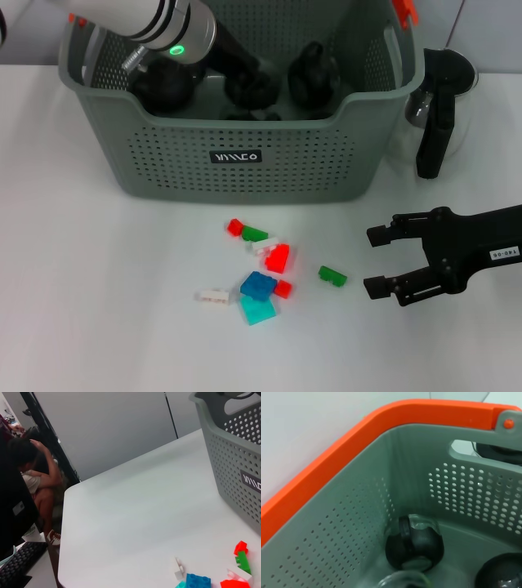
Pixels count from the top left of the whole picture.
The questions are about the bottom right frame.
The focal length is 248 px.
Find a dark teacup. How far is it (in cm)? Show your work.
Location: (414, 545)
Endpoints: (386, 541), (443, 544)
Size in the image = √((443 − 386)² + (544 − 541)²) = 57 px
Real size ≈ 7.4 cm
Distance from the camera = focal length × real size ÷ size in the image = 248 × 7.4 ÷ 57 = 32.2 cm
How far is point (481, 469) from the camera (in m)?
0.271
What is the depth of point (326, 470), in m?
0.228
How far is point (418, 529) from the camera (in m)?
0.317
